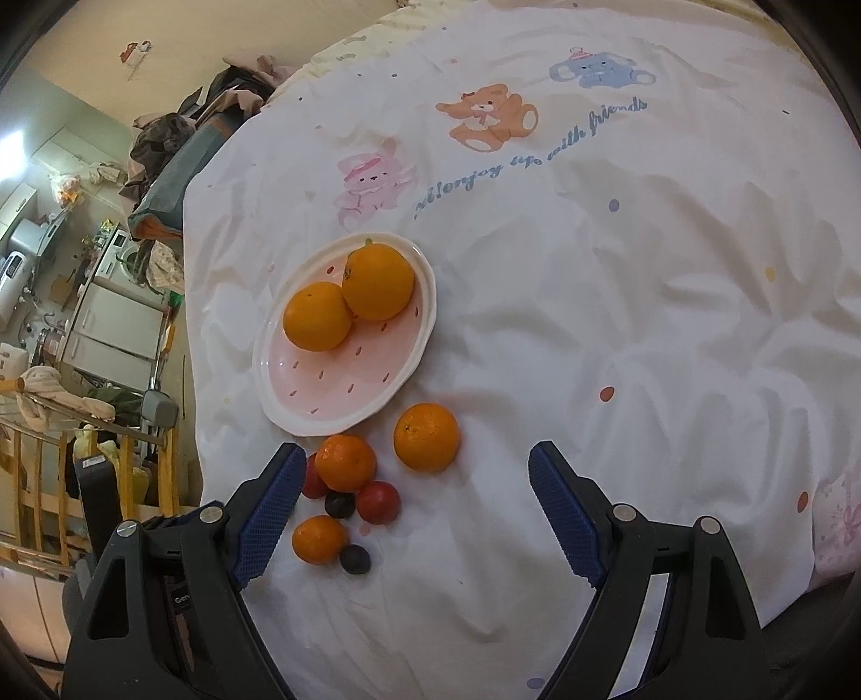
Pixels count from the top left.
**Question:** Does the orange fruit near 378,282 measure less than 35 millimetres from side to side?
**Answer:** No.

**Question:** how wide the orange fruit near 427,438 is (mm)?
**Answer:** About 43 millimetres.

